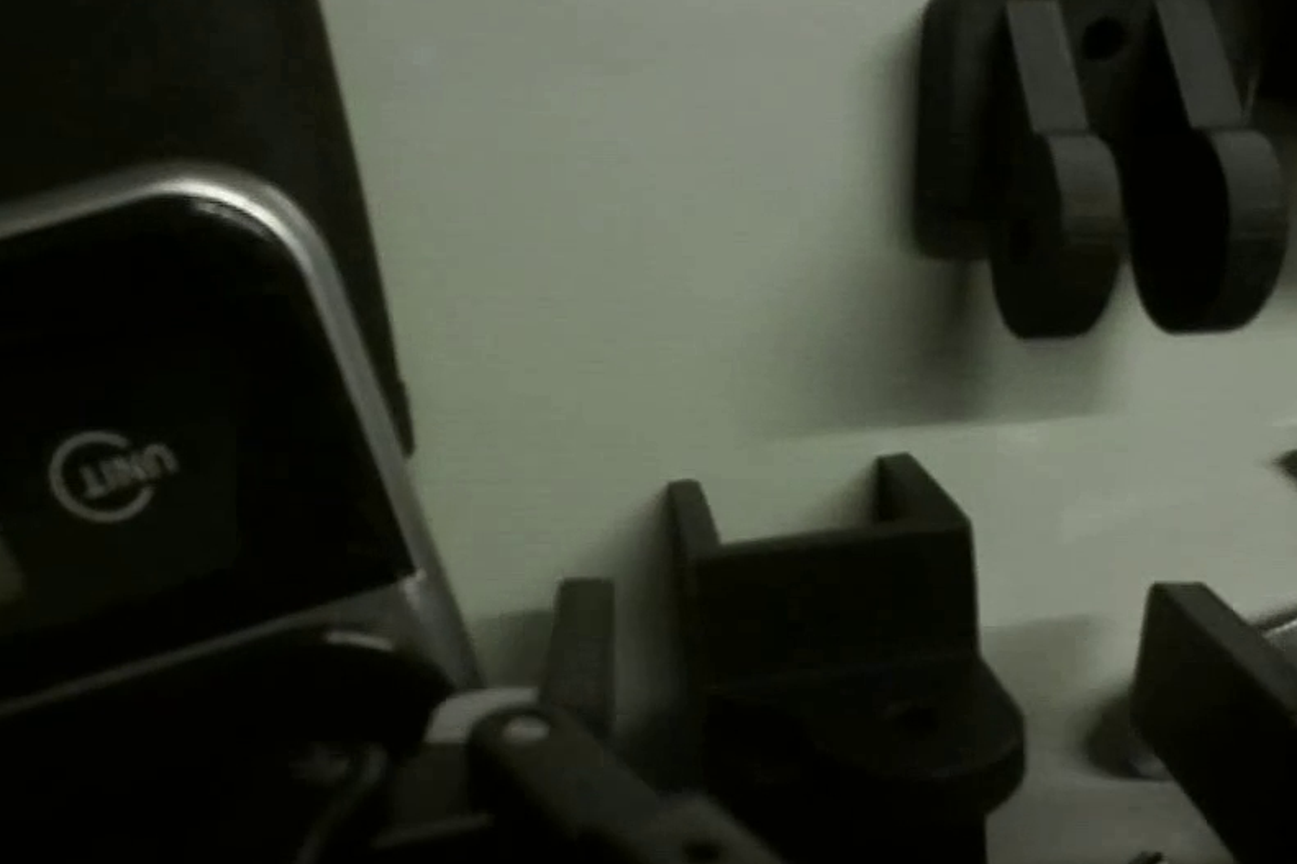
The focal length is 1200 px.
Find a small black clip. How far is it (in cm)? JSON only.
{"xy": [1096, 159], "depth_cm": 13.4}
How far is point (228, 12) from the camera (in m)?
0.128
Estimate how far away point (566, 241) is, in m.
0.159
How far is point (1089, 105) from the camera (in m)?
0.148
